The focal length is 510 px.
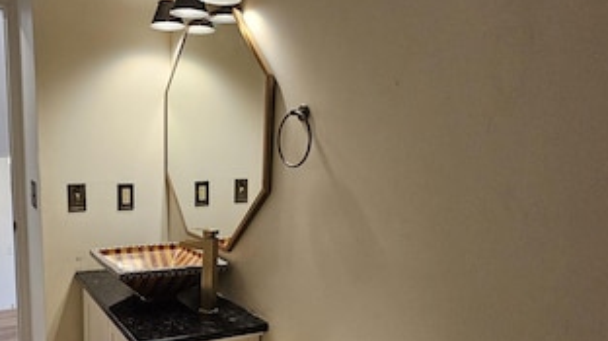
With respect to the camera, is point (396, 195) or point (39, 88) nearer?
point (396, 195)

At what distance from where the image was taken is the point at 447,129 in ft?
3.78

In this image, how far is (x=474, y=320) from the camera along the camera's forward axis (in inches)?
42.1

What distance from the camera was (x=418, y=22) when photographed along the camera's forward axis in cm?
123

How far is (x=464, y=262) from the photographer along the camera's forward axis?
1094 millimetres

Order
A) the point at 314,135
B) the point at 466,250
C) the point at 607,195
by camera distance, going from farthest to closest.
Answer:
the point at 314,135 → the point at 466,250 → the point at 607,195

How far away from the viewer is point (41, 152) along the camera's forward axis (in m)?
2.09

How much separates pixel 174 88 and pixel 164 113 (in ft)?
0.46

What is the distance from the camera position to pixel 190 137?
2202 mm

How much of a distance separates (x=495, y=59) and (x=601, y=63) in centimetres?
19

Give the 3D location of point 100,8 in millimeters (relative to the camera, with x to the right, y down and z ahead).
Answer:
(-892, -696, 2211)

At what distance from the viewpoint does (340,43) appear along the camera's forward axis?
4.77 ft

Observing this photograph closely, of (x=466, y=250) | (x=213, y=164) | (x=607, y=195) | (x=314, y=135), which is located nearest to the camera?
(x=607, y=195)

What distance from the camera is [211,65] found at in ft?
6.88

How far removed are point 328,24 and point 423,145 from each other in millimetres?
491

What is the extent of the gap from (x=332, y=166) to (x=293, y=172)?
0.20m

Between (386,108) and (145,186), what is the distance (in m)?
1.44

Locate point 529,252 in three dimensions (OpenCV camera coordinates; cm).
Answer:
(39, 15, 99)

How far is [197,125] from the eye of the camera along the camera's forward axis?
84.8 inches

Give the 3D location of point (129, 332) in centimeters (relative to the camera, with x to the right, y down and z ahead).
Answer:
(-58, 54, 159)

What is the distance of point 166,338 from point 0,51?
390 cm

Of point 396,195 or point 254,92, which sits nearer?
point 396,195

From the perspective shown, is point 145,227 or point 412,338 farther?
point 145,227
